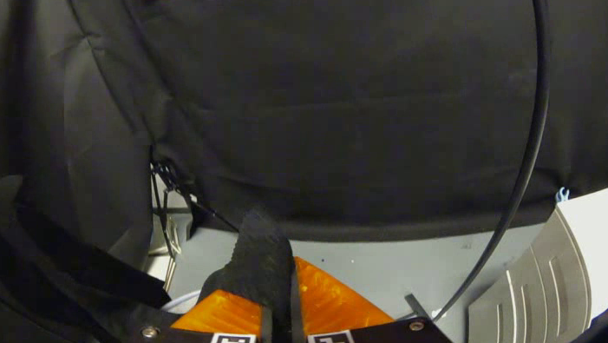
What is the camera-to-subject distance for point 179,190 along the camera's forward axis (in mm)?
1029

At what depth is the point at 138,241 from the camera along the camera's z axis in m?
0.958

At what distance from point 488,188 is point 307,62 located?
84.1 centimetres

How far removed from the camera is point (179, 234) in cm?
119.4

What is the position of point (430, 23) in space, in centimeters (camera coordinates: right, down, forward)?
(34.9, -41.9, 57.0)

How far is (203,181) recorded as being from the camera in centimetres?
105.4

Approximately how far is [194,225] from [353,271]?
2.460 feet

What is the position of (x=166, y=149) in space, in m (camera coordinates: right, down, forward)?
(-0.509, -0.079, 0.940)

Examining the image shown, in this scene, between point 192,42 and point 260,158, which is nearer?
point 192,42

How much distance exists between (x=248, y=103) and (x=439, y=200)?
784 mm

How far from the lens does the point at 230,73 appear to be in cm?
75.0

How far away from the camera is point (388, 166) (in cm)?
88.4

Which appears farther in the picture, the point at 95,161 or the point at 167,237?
the point at 167,237

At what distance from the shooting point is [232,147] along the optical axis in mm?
937

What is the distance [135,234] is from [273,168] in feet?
2.122

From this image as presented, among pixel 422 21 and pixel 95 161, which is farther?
pixel 95 161

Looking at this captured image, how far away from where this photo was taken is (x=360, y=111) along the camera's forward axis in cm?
77.4

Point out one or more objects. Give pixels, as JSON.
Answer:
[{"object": "black rail post", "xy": [542, 72]}, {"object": "white slatted hamper wall", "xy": [531, 312]}, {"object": "garment", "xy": [259, 256]}]
